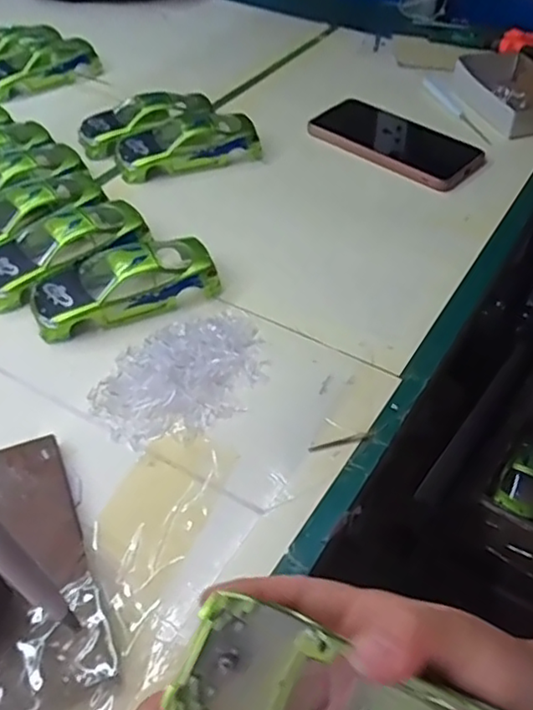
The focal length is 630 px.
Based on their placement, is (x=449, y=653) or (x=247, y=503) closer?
(x=449, y=653)

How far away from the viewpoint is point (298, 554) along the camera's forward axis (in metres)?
0.327

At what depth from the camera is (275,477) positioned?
1.186ft

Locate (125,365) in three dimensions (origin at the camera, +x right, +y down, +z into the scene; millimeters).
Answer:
(-91, 8, 418)

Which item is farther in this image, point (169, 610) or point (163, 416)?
point (163, 416)

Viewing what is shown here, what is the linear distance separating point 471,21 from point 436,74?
0.154 m

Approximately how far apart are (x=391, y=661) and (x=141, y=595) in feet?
0.519

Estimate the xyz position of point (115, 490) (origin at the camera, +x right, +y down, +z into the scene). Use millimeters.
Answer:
(-85, 77, 357)

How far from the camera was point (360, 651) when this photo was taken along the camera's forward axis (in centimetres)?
19.6

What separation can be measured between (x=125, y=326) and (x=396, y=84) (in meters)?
0.453

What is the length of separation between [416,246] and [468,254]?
42 mm

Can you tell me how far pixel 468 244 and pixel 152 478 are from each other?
320mm

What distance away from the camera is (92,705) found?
27.4 cm

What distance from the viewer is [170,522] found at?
343mm

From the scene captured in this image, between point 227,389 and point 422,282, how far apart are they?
18.6cm

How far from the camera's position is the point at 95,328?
17.46 inches

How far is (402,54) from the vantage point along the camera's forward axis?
0.762m

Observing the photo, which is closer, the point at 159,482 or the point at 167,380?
the point at 159,482

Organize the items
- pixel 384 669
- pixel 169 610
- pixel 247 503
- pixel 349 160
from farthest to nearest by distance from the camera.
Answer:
pixel 349 160
pixel 247 503
pixel 169 610
pixel 384 669

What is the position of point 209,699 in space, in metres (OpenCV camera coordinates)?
(-0.021, 0.126, 0.222)

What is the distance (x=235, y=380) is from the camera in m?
0.411

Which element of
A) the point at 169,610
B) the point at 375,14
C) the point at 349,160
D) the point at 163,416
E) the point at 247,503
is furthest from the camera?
the point at 375,14

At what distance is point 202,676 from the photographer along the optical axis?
222 millimetres
